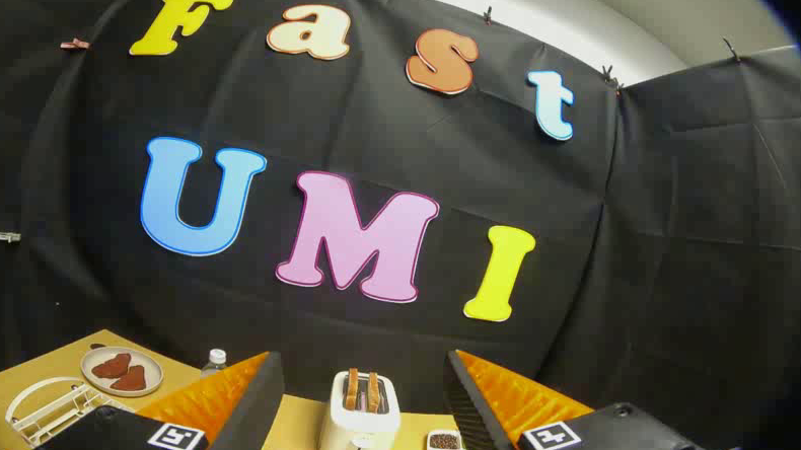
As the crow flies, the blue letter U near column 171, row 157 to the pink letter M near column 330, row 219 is 430 mm.
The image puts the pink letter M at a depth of 750 mm.
